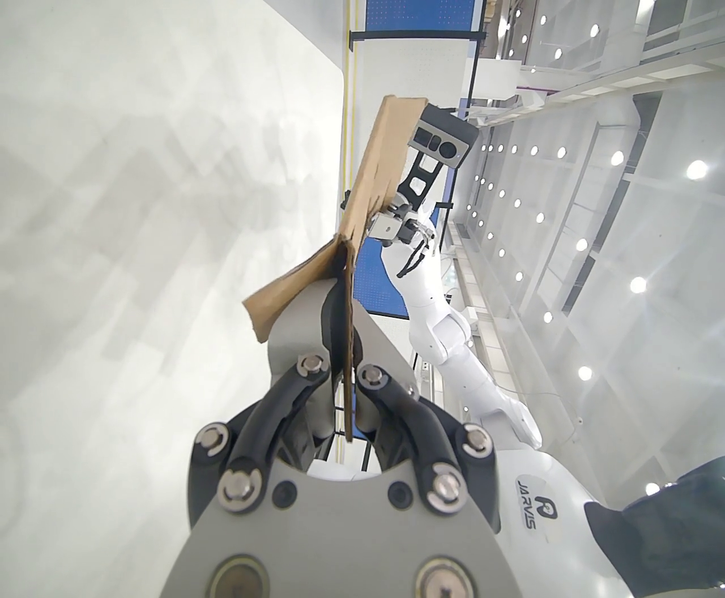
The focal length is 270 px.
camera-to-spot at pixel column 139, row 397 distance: 0.21 meters
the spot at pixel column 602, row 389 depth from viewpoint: 3.29 meters
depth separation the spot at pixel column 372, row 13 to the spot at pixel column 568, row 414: 1.48 meters
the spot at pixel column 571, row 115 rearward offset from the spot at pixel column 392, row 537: 4.10 meters
